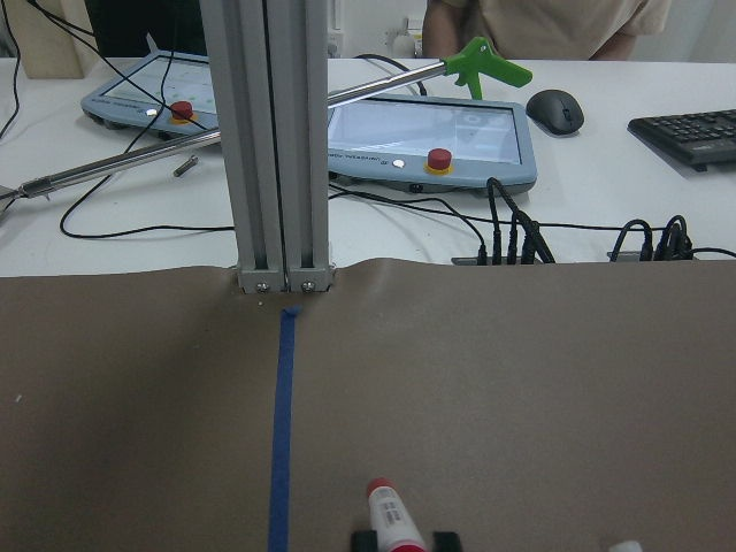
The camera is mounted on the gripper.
**Question:** Report the depth value at the point at (362, 427). Report lengths in centimeters. No need to be exact.
**Answer:** 32 centimeters

**Question:** Guess how far the point at (152, 493) is from the lens. Report lengths in centimeters. No need to be exact.
**Answer:** 29 centimeters

**Question:** How much distance separates the camera from the point at (271, 18), in centimeters? No need to be exact.
**Answer:** 27 centimeters

